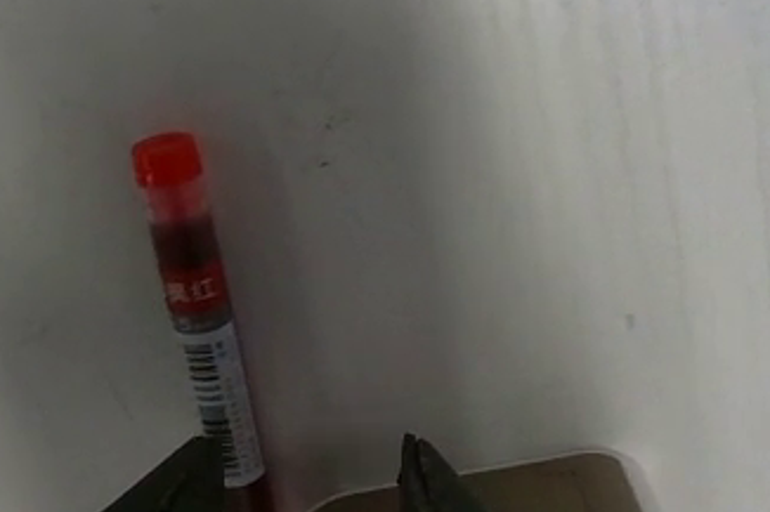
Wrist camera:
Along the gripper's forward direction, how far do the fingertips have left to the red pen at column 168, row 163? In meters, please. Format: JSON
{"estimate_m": 0.021}
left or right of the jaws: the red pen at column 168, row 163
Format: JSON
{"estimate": "left"}
